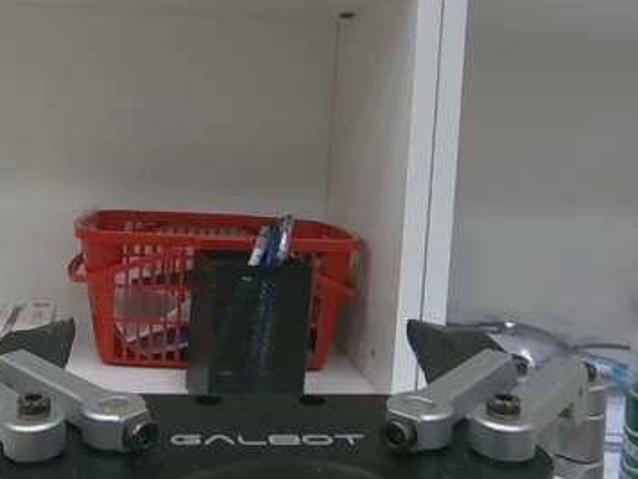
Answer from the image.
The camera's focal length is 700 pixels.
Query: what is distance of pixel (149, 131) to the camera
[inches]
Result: 28.2 in from the camera.
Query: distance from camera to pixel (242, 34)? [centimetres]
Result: Close to 72.4 cm.
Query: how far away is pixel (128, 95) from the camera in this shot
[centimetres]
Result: It's roughly 70.6 cm from the lens.
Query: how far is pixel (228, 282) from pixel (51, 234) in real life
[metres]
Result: 0.316 m or so.
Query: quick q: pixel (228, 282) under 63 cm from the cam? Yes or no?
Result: yes
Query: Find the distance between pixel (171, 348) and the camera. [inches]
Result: Estimated at 23.1 in.
